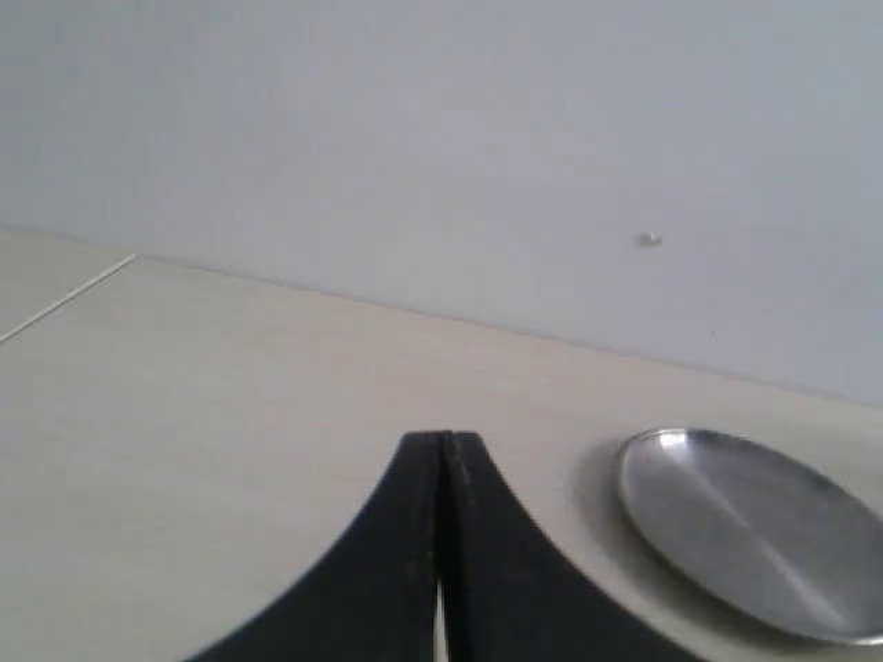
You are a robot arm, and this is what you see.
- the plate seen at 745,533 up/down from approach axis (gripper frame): 25 cm down
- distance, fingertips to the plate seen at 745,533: 43 cm
